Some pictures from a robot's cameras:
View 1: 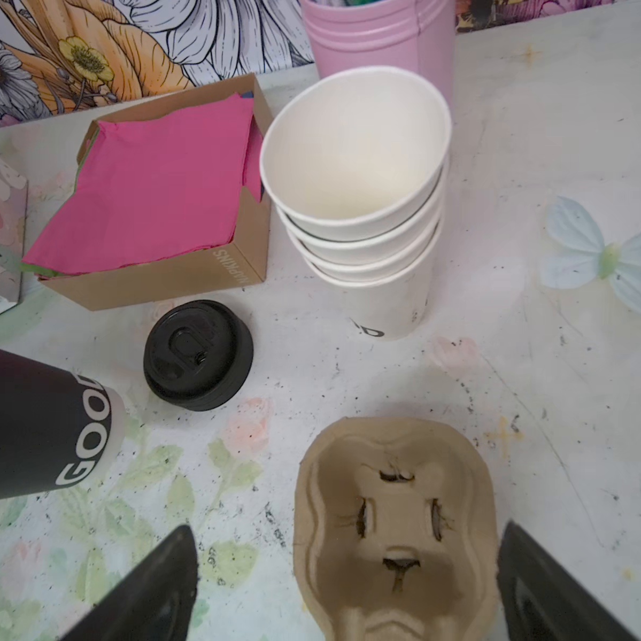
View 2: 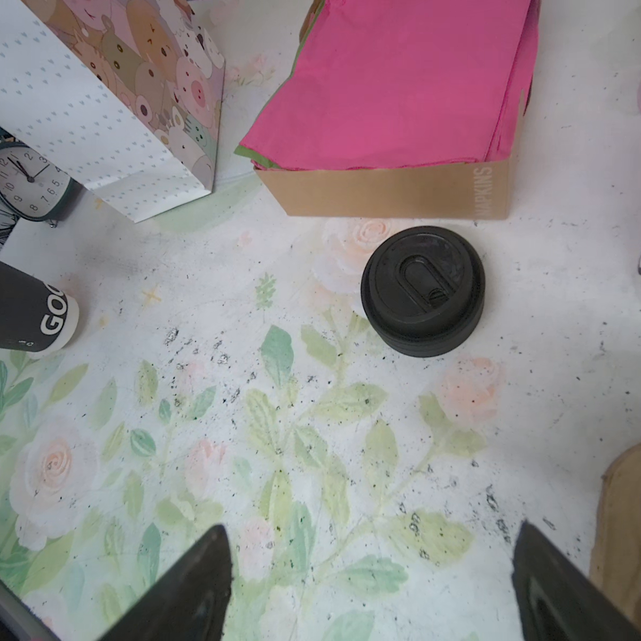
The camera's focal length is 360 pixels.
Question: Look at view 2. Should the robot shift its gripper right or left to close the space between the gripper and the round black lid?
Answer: Right.

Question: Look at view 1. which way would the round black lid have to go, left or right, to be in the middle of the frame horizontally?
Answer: Right.

